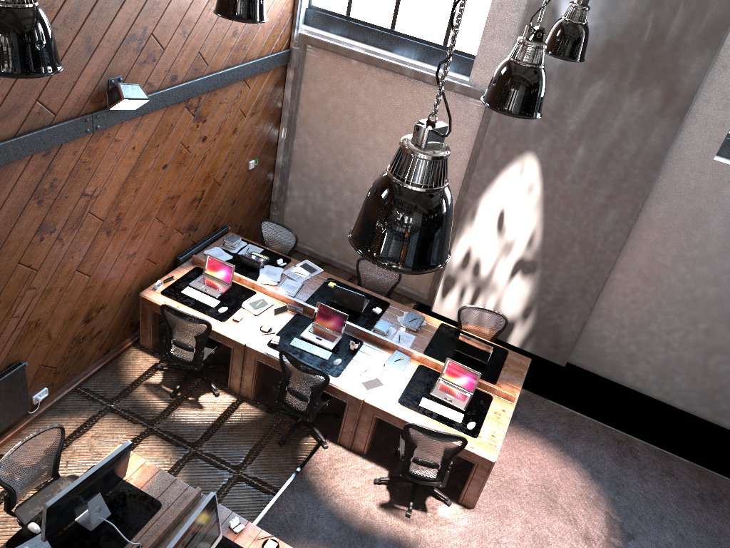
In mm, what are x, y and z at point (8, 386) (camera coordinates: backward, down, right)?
(-5617, 998, -3164)

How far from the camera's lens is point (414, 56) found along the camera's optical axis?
776 centimetres

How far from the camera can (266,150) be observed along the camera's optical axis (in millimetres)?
8571

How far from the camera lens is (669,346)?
7.91 metres

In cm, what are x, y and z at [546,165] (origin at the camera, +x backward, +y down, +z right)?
(-718, -124, 206)

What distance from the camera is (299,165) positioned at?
8.94 m

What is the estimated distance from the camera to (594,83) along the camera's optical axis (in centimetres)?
659

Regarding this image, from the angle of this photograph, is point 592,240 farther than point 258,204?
No

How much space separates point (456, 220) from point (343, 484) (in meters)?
3.70

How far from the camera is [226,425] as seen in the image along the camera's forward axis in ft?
21.6

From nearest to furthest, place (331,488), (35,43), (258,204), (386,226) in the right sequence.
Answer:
(386,226)
(35,43)
(331,488)
(258,204)

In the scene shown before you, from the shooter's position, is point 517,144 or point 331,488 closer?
point 331,488

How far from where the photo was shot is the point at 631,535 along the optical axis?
6.40 meters

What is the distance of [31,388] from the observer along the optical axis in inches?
237

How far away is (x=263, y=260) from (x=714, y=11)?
5351 mm

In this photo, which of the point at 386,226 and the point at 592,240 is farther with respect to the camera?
the point at 592,240

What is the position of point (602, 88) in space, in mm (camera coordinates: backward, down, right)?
(-6587, -1928, 2477)

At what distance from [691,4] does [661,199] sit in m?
2.10

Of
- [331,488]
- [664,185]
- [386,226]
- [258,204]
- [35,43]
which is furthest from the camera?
[258,204]

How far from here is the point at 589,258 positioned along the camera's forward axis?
294 inches

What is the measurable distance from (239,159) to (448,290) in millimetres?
3209

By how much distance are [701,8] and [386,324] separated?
439cm

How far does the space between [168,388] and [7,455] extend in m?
2.28
